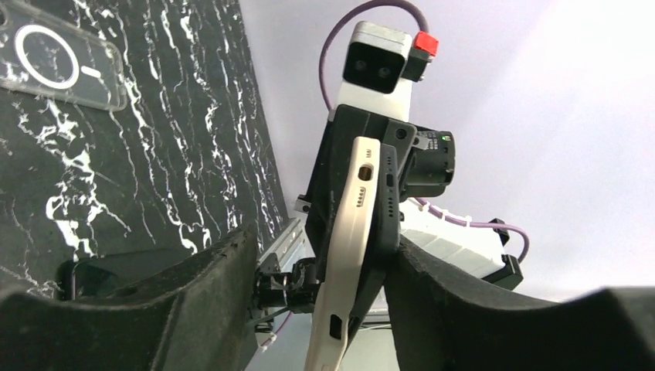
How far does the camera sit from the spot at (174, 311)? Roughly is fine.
The spot at (174, 311) sits about 6 cm away.
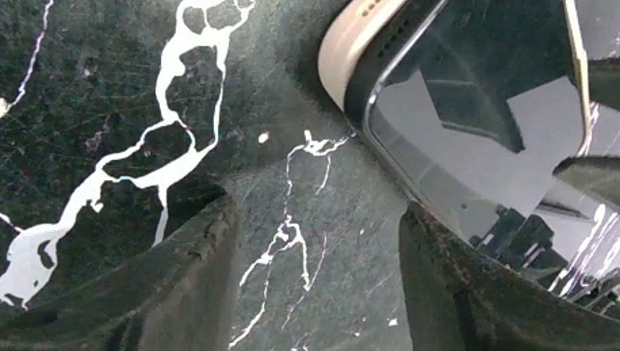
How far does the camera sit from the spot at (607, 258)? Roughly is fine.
The spot at (607, 258) sits about 50 cm away.
